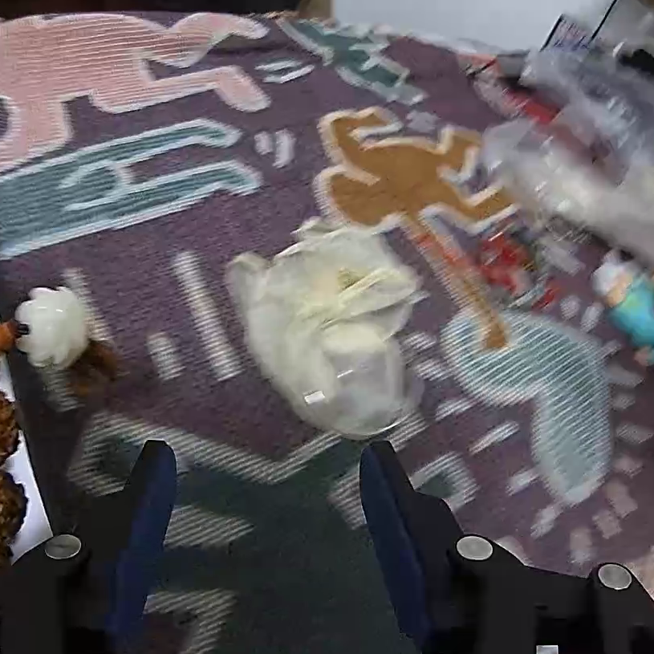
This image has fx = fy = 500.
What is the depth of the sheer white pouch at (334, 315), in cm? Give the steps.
Actual size: about 8.6 cm
Edges: (298, 235), (386, 430)
Apparent size = sqrt((386 - 298)^2 + (430 - 235)^2) = 214 px
Distance from the camera = focal length * actual size / apparent size = 500 * 8.6 / 214 = 20.1 cm
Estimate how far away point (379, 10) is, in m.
0.96
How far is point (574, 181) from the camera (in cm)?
29.0
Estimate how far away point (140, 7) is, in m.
0.45
